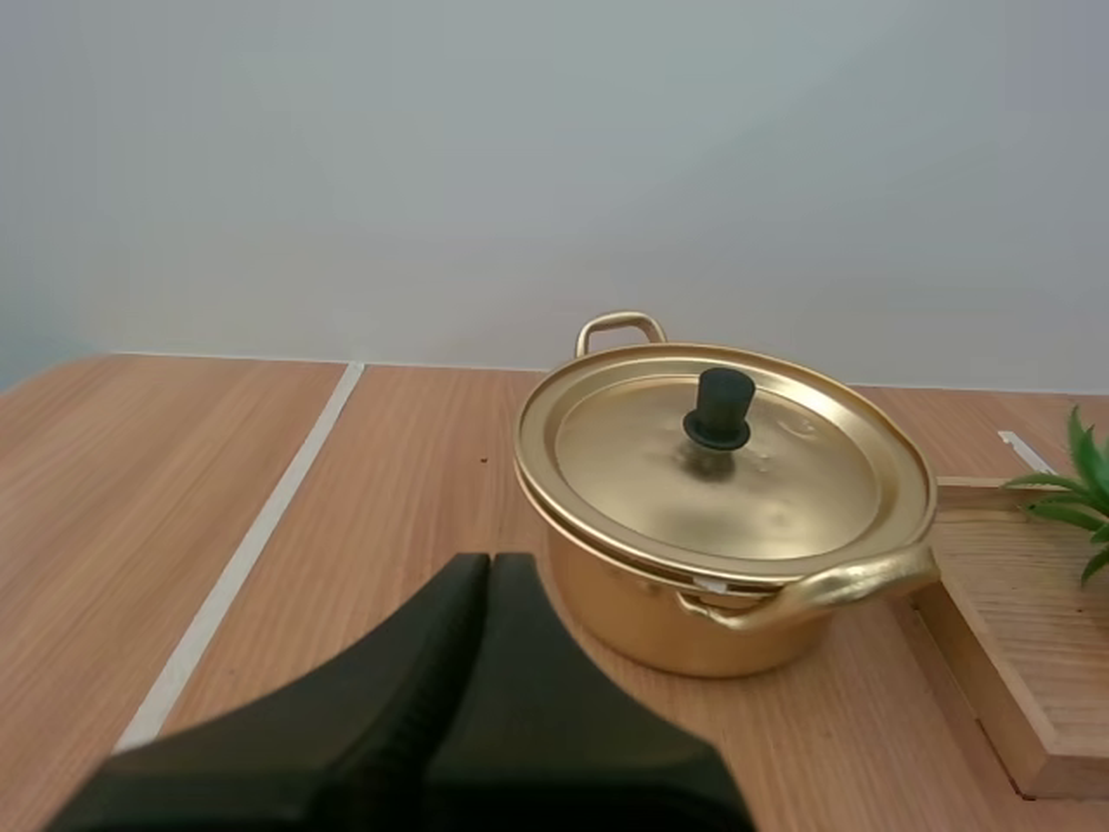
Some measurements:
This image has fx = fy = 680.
Relative position in the image: is the wooden tray at (1014, 624) right or left of the pot at (725, 498)?
1) left
2) right

2) right

Is the pot at (725, 498) more than 6 centimetres wide?
1) No
2) Yes

2) Yes

in the image, relative to the black knob, is the wooden tray at (1014, 624) left or right?
1) right
2) left

1) right

Assuming the wooden tray at (1014, 624) stays put, should the black knob be carried down or up in the picture to reach it?
1) up
2) down

2) down

Assuming the wooden tray at (1014, 624) stays put, should the pot at (725, 498) be carried down or up in the picture to reach it?
1) up
2) down

2) down

